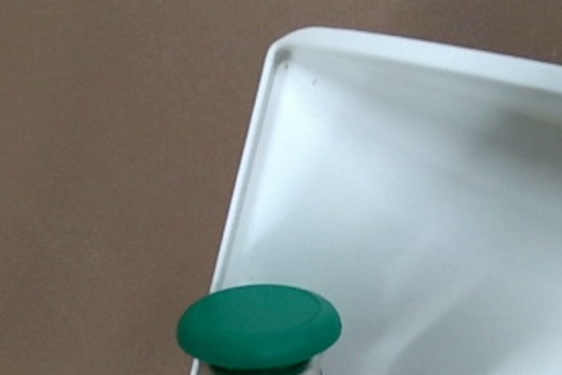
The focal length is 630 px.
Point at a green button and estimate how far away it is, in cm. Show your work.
Pixel: (259, 330)
Edge pixels: (178, 331), (339, 331)
Apparent size = 339 - 178 = 161 px
True size ~ 3.7 cm
Depth = focal length * true size / apparent size = 630 * 3.7 / 161 = 14.5 cm
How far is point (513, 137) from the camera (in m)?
0.18
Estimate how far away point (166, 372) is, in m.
0.27
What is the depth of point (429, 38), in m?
0.23
